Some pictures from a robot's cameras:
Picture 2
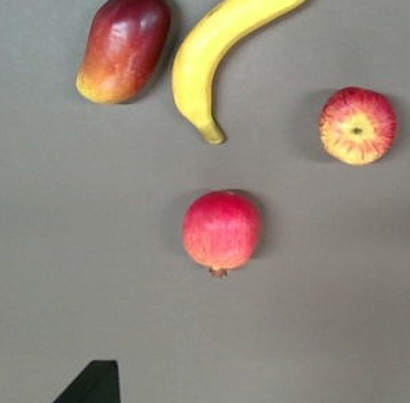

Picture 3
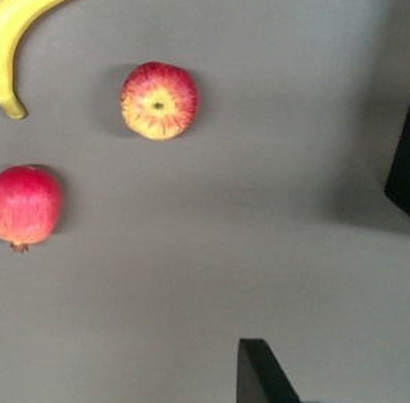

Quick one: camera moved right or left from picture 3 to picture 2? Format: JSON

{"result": "left"}

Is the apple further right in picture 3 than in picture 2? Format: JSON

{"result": "no"}

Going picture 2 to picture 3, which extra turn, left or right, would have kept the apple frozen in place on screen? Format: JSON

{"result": "left"}

